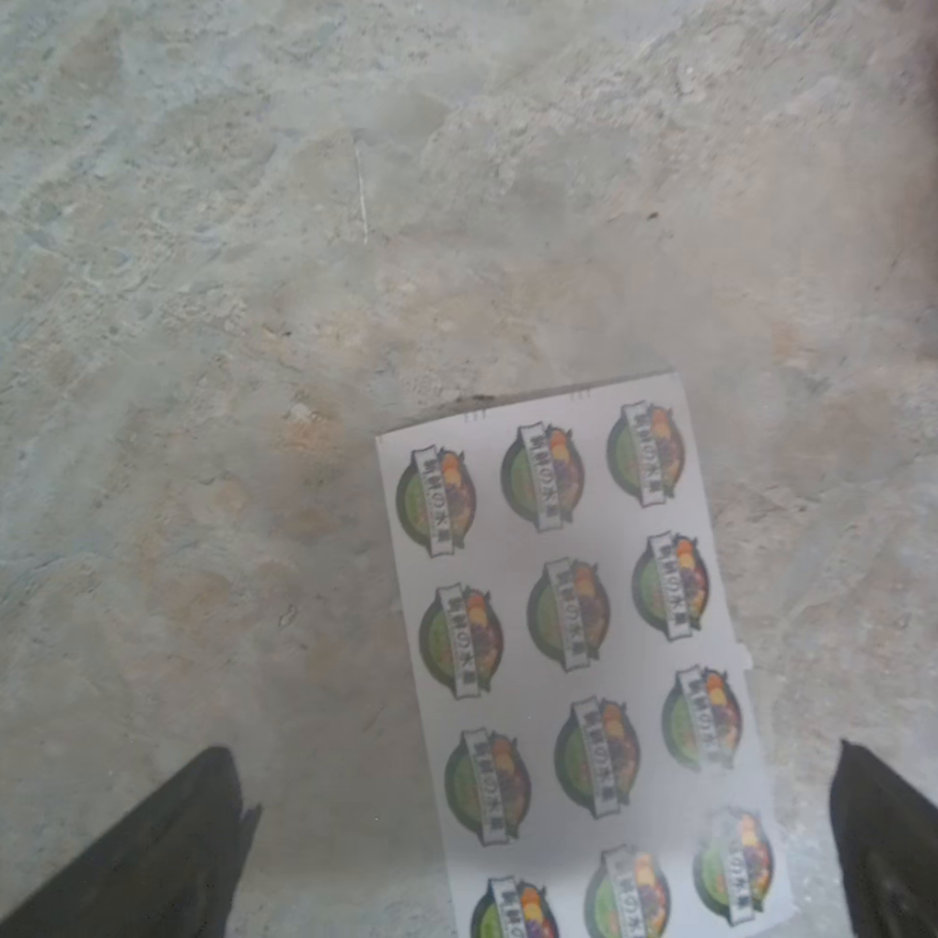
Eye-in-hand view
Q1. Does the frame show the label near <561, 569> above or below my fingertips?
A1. above

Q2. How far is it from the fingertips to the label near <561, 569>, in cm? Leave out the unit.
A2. 4.9

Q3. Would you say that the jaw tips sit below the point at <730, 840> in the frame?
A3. nope

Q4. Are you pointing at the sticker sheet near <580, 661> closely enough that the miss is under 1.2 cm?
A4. nope

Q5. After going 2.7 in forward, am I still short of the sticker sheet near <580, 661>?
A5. nope

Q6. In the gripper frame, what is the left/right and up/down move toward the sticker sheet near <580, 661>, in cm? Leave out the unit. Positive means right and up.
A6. 0.9, -2.1

